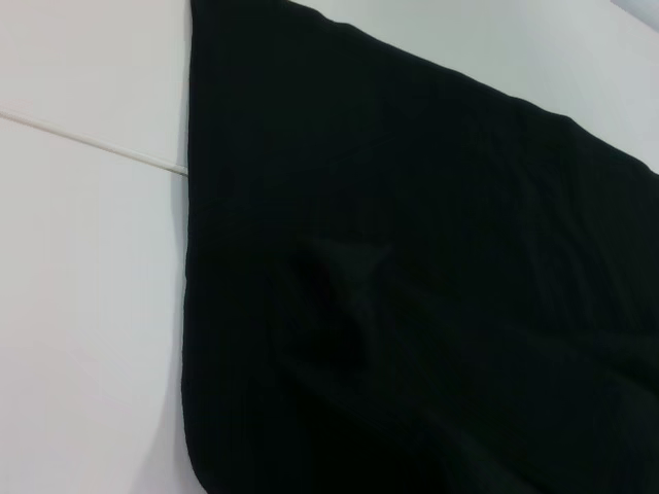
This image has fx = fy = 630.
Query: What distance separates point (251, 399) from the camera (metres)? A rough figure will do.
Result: 0.24 m
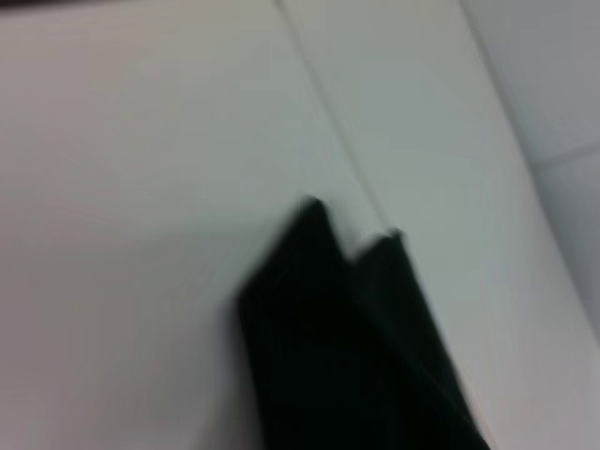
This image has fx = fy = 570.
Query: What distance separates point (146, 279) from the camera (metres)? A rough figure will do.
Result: 0.19 m
